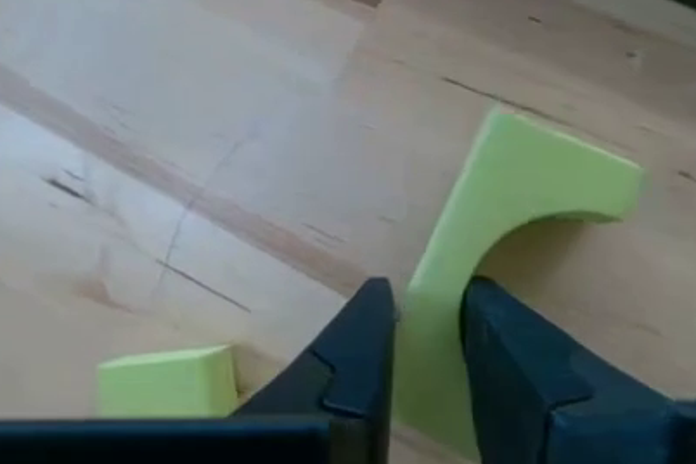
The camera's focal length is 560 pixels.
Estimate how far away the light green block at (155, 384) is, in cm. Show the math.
Physical span ≈ 2.9 cm
Edge pixels: (99, 388), (234, 380)
Span in the image = √((234 - 99)² + (388 - 380)²) = 135 px
Distance = focal length · physical span / span in the image = 560 · 2.9 / 135 = 12.0 cm
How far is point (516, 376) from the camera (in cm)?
6.8
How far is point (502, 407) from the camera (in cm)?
7.3
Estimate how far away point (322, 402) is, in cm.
6.2
